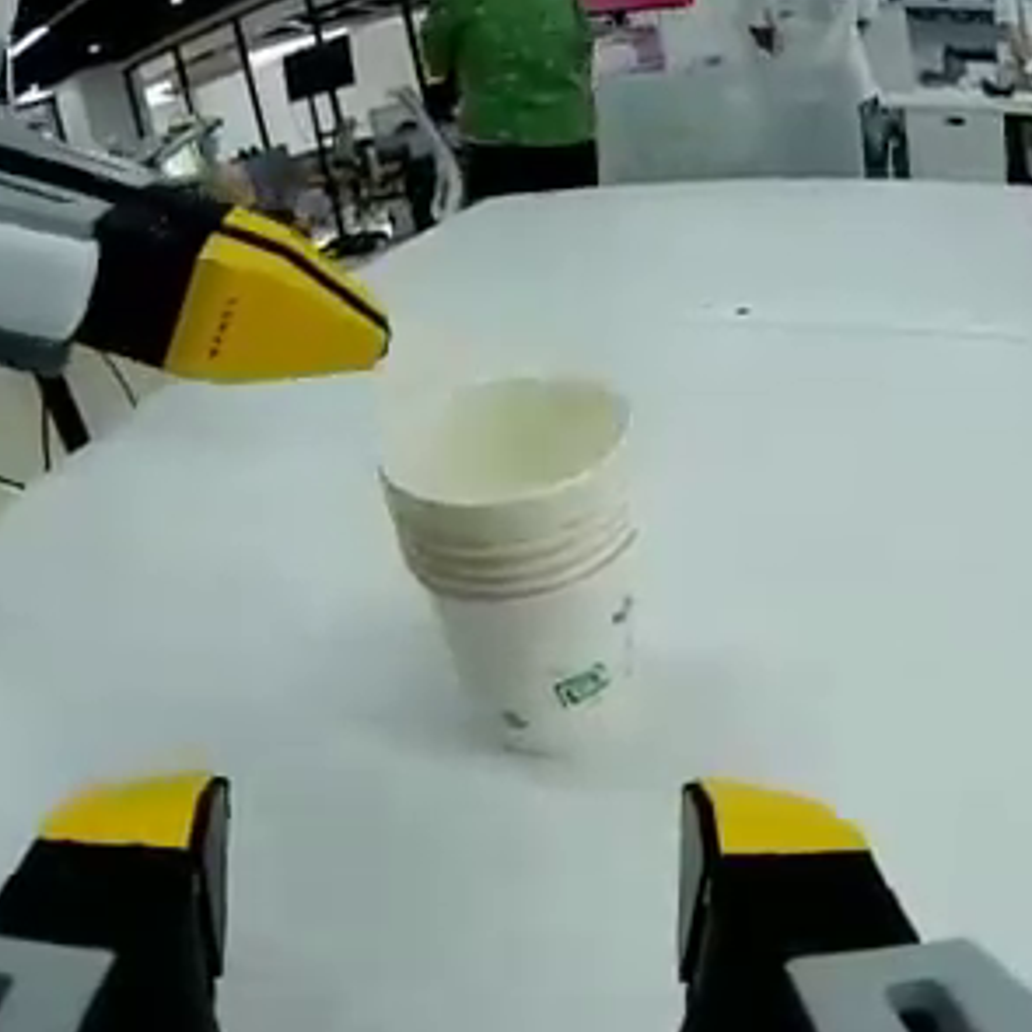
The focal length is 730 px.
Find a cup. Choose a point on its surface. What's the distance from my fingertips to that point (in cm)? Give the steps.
Where the fingertips would meet: pixel (512, 722), depth ≈ 12.8 cm
Cup: pixel (533, 495), depth ≈ 18.4 cm
Forward = object depth − fingertip depth = 18.4 − 12.8 = 5.6 cm
Right of the fingertips ≈ 1.0 cm
Down from the fingertips ≈ -3.7 cm
Distance = √(forward² + right² + down²) = √(5.6² + 1.0² + (-3.7)²) = 6.8 cm
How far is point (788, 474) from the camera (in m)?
0.348
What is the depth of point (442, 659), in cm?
29.0
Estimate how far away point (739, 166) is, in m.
1.036
